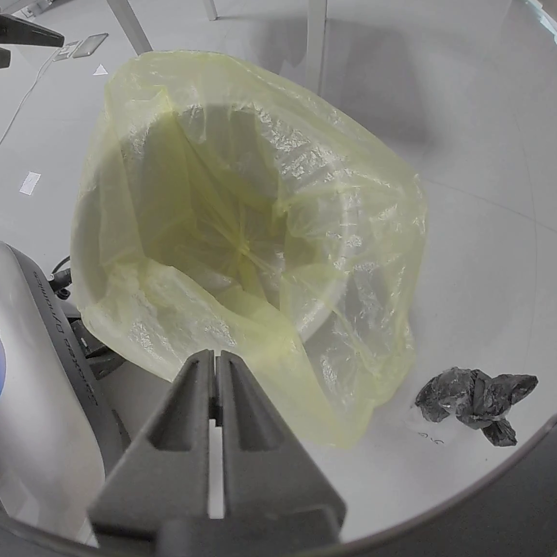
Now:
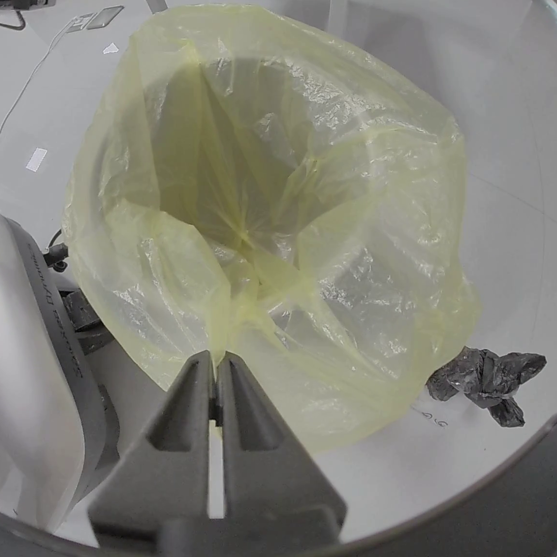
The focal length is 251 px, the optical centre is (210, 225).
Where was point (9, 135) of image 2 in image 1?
[4, 161]
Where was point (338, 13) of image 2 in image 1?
[316, 34]
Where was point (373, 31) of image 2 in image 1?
[355, 45]
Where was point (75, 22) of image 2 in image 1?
[62, 50]
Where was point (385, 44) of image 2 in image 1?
[366, 58]
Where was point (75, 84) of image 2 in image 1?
[66, 109]
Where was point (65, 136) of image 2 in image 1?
[59, 163]
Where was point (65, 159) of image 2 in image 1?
[60, 186]
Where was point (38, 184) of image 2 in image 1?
[34, 211]
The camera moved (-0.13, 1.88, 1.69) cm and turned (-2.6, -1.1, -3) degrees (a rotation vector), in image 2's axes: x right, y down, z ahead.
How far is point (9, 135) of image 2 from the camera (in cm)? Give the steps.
Same point in image 1: (4, 161)
Lens distortion: too large to triangulate
Depth ≈ 69.1 cm
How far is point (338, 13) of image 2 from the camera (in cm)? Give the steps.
Same point in image 1: (316, 34)
Lens distortion: too large to triangulate
Depth ≈ 28.5 cm
